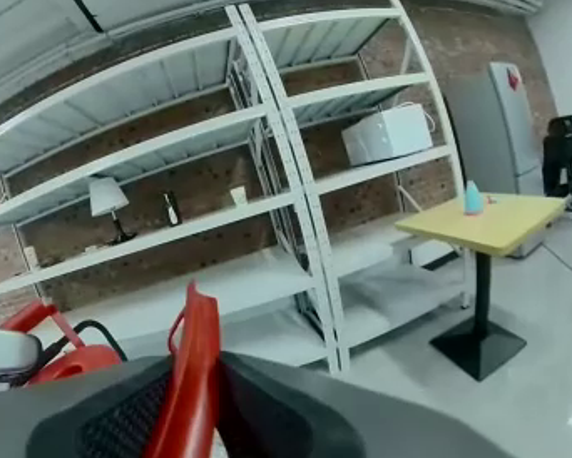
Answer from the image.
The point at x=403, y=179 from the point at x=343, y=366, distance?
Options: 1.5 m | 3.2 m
1.5 m
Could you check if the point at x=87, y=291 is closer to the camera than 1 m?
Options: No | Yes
No
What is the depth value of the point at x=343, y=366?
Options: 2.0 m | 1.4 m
1.4 m
